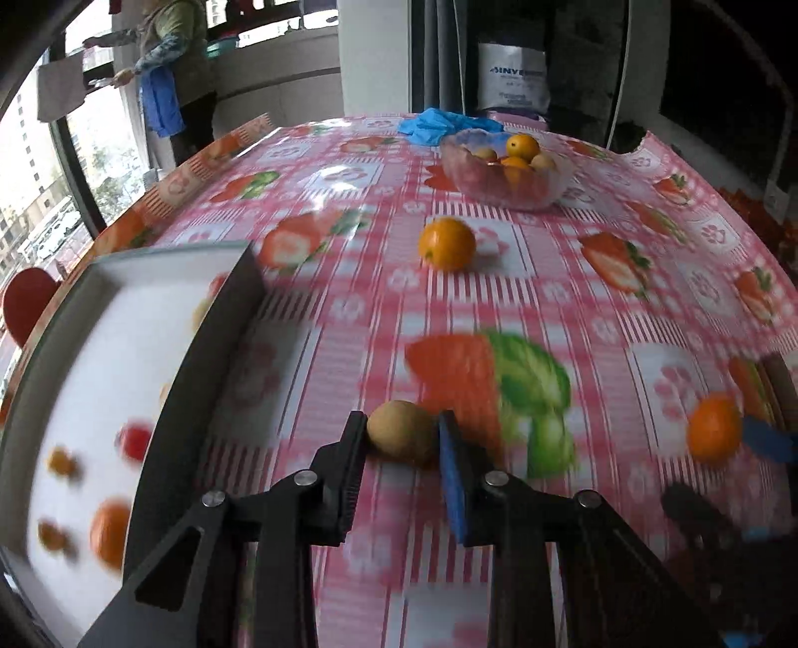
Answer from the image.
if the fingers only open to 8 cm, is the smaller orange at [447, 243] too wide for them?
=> no
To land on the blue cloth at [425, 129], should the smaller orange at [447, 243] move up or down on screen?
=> up
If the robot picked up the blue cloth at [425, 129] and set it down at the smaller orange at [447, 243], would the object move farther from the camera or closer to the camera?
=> closer
